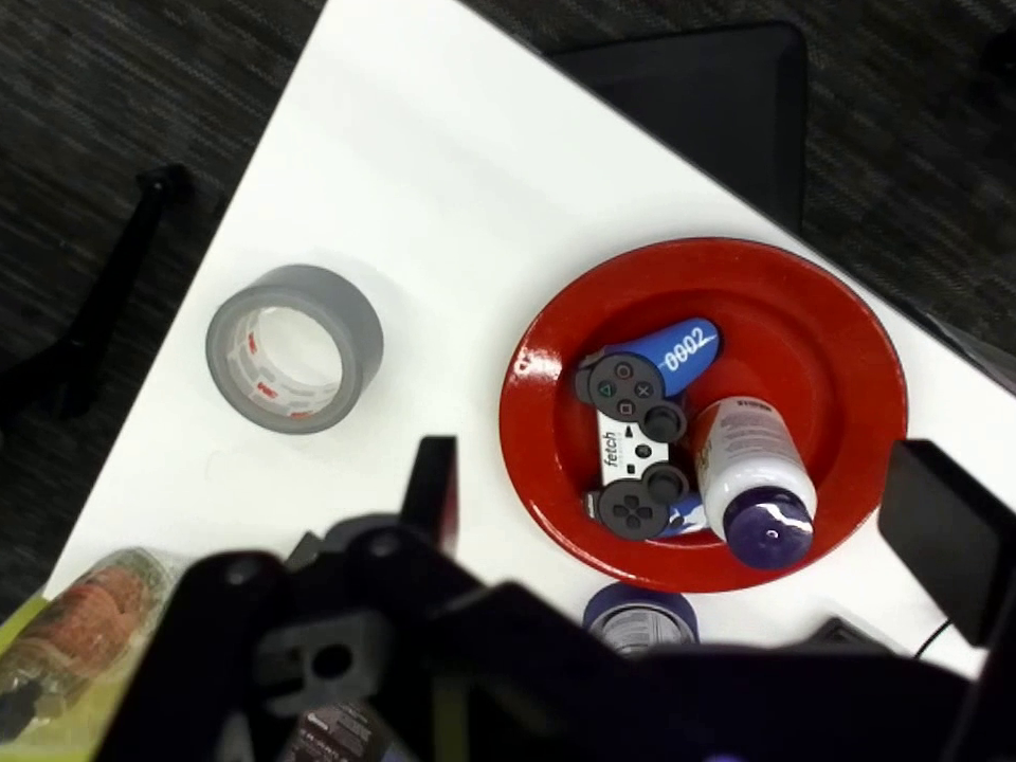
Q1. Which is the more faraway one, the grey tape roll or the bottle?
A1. grey tape roll

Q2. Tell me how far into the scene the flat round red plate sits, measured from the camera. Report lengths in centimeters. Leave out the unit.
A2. 48.4

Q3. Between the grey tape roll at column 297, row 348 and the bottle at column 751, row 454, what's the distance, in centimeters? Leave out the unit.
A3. 31.0

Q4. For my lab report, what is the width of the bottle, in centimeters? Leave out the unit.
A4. 6.2

